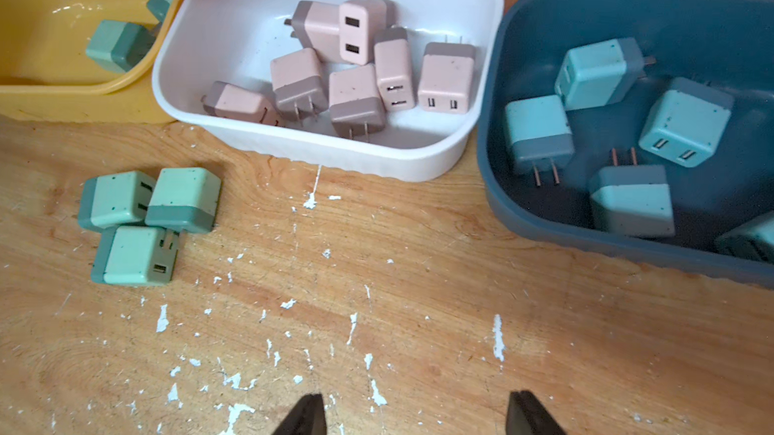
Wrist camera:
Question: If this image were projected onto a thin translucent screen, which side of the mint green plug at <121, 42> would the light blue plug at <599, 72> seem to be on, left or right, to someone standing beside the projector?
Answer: right

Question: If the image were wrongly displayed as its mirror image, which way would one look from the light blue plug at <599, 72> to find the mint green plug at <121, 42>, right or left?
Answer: right

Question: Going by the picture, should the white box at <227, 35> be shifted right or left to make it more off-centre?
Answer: left

